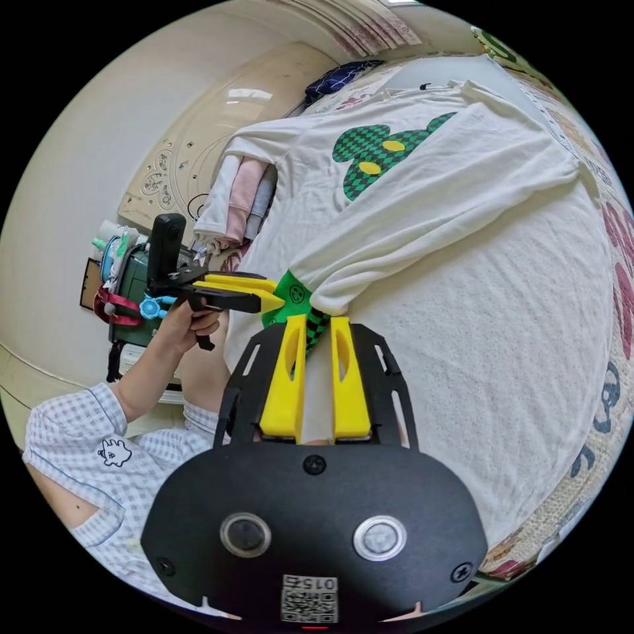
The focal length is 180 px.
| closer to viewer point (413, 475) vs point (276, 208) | Point (413, 475) |
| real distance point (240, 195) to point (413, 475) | 0.716 m |
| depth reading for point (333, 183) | 0.358 m |
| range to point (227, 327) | 0.540 m |
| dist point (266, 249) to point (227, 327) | 0.264 m |
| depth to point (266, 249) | 0.472 m |
